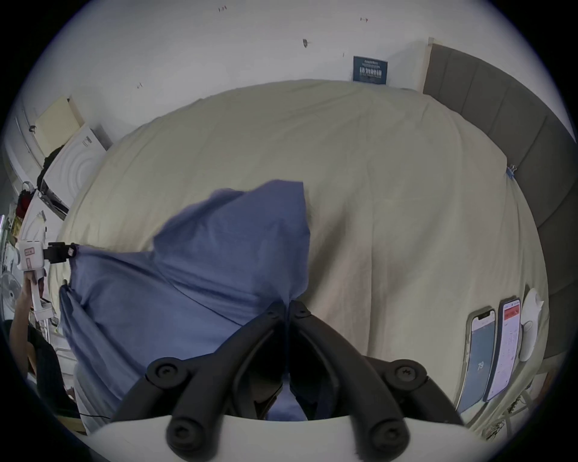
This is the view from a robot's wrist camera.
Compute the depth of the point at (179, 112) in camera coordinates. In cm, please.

54 centimeters, roughly.

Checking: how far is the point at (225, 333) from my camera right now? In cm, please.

Roughly 14 centimeters from the viewpoint.

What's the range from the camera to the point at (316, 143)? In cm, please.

About 25 centimeters from the camera.

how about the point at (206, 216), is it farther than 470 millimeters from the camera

nope

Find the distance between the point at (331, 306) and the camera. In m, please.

I'd say 0.15 meters.

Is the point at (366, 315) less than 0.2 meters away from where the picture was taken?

yep

